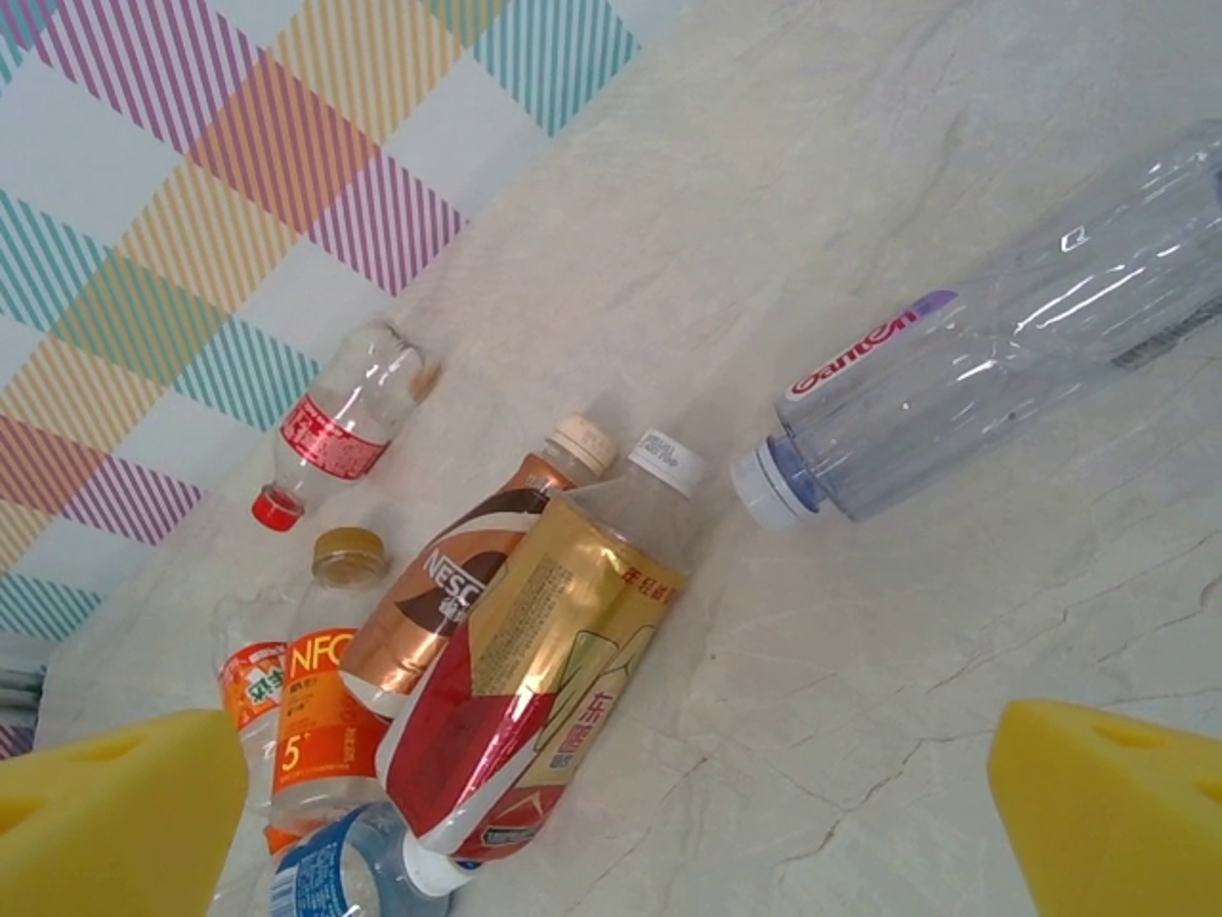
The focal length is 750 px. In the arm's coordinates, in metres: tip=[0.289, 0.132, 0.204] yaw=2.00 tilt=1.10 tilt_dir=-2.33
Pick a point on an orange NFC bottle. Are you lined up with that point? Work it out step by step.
Orange NFC bottle: pixel (329, 736)
Where the gripper would land if lowered straight down: (990, 824)
Offset right in the picture ≈ -0.264 m
Offset up in the picture ≈ 0.045 m
Picture right, in the arm's axes = (cos(yaw), sin(yaw)) = (cos(2.00), sin(2.00)) = (-0.416, 0.909)
Picture up, in the arm's axes = (-sin(yaw), cos(yaw)) = (-0.909, -0.416)
Move = offset right * picture right + offset up * picture up = -0.264 * (-0.416, 0.909) + 0.045 * (-0.909, -0.416) = (0.069, -0.259) m
Target = tip + move = (0.289, 0.132) + (0.069, -0.259) = (0.358, -0.127) m
Length of the move = sqrt(0.069^2 + (-0.259)^2) = 0.268 m
Lined up (within 0.02 m)? 0.268 >= 0.02, so no
